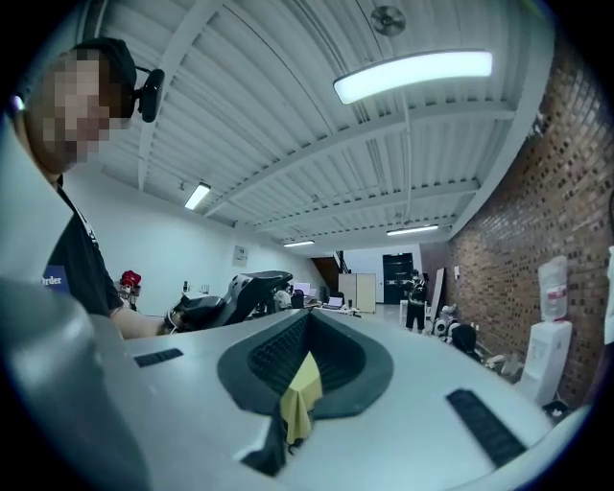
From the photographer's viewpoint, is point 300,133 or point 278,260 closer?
point 300,133

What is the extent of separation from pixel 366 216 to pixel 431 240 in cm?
210.4

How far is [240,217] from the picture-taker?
3938mm

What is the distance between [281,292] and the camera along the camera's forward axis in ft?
11.491

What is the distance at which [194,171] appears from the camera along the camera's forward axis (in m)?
2.040

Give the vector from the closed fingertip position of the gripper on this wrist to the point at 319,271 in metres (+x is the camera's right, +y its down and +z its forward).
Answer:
(0.649, 1.526, 7.738)

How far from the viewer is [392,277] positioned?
737.4 cm

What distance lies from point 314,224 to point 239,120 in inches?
124.58

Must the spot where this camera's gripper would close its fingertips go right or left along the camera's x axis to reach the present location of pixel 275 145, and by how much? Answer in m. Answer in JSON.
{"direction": "left", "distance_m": 0.415}

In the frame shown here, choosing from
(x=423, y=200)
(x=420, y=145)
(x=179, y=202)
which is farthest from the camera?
(x=179, y=202)

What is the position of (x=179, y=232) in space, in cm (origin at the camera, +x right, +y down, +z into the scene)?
(-316.4, -26.1, 288.7)

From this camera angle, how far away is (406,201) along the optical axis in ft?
7.366

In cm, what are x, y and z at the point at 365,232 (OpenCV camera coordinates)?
(170.2, -31.8, 417.6)

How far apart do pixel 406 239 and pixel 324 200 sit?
274.5 centimetres

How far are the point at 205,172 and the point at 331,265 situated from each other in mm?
6476

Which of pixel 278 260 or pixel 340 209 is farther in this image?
pixel 278 260

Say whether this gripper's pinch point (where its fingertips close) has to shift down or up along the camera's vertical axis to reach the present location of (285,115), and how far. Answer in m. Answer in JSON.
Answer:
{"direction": "up", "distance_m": 1.430}

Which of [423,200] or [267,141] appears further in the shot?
[423,200]

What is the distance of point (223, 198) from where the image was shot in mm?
2811

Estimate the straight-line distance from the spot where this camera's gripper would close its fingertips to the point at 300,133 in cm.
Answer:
193.1

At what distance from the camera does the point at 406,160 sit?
5.335ft

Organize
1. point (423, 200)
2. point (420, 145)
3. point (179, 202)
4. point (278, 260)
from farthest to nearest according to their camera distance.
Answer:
point (278, 260) → point (179, 202) → point (423, 200) → point (420, 145)

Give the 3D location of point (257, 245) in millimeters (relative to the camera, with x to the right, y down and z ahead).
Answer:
(-1692, 63, 4694)

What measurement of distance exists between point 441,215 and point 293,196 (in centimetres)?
360.3

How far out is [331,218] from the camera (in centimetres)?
363.2

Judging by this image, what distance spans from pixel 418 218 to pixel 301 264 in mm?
4911

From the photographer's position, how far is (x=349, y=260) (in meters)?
8.390
